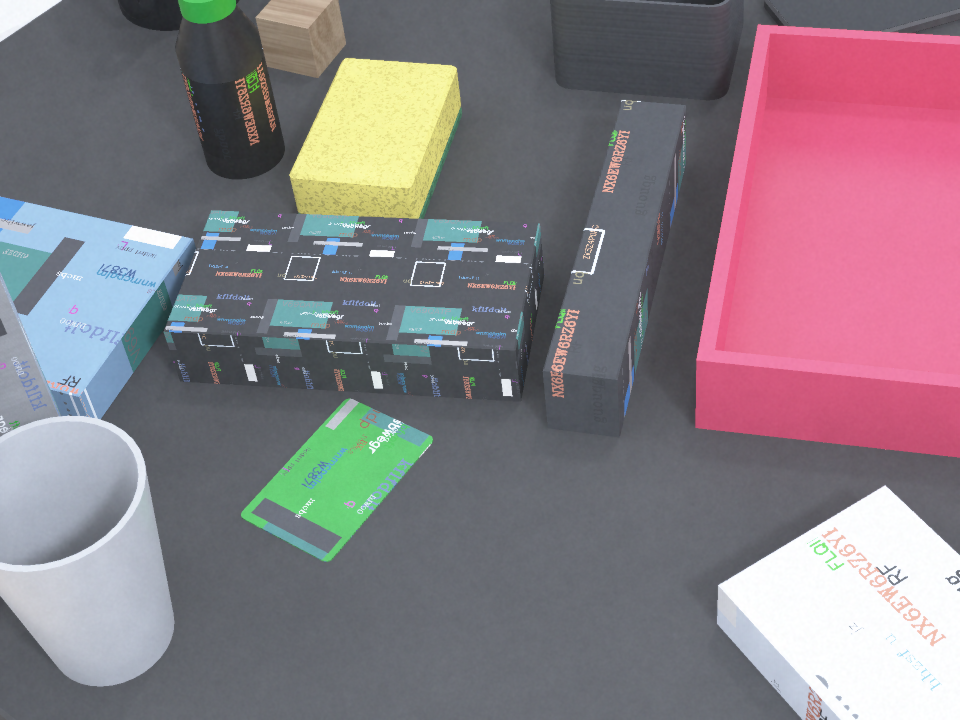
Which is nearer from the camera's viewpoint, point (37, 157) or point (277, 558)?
point (277, 558)

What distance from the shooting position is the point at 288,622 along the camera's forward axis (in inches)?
28.37

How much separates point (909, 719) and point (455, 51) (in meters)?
0.528

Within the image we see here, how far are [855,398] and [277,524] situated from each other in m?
0.273

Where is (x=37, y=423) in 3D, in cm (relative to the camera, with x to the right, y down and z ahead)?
(-18.5, 2.7, 67.6)

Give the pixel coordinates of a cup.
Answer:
(62,514)

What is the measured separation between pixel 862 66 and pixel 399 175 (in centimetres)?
26.8

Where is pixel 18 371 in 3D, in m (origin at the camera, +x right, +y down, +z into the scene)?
(-0.196, 0.005, 0.685)

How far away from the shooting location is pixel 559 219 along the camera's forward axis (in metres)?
0.885

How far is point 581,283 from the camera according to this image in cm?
78.9

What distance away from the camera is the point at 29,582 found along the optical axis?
631 millimetres

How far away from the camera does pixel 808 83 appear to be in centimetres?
92.2

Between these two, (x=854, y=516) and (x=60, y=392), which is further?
(x=60, y=392)

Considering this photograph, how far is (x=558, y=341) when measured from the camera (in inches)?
30.07

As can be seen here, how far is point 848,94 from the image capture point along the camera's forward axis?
3.024ft

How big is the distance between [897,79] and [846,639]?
0.380 meters

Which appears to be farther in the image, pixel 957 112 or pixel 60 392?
pixel 957 112

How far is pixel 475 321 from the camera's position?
30.85 inches

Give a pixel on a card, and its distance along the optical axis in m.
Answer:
(337,479), 0.773 m
